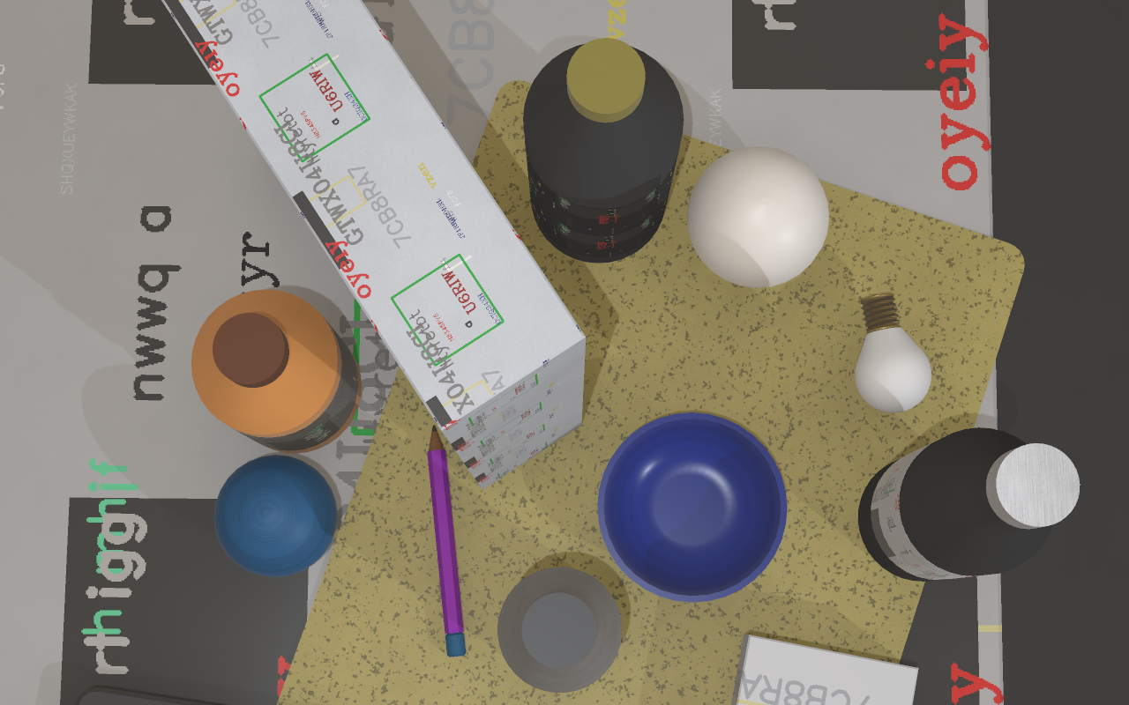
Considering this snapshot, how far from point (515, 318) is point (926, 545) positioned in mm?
233

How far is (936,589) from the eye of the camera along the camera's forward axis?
90.4cm

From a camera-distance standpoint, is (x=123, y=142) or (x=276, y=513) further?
(x=123, y=142)

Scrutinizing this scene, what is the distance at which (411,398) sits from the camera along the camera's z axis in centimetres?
91.6

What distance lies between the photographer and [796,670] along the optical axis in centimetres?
86.9

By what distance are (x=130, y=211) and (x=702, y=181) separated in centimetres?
28.2

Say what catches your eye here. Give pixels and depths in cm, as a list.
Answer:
- bottle (966, 505): 72.8 cm

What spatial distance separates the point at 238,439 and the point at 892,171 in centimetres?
34.5

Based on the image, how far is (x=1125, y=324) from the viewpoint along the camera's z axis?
1726 millimetres

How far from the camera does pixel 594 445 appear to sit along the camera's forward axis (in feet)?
2.99

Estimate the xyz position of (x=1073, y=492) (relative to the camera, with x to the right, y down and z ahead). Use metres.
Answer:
(0.182, 0.050, 0.678)

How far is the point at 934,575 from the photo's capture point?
0.83 meters

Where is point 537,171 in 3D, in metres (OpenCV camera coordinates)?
(-0.011, -0.076, 0.798)

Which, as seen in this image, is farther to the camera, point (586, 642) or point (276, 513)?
point (276, 513)

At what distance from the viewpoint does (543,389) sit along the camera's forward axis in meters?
0.69

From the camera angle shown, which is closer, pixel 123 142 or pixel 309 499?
pixel 309 499

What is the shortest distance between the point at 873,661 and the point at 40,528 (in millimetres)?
400

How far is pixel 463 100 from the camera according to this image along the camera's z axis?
93.8 cm
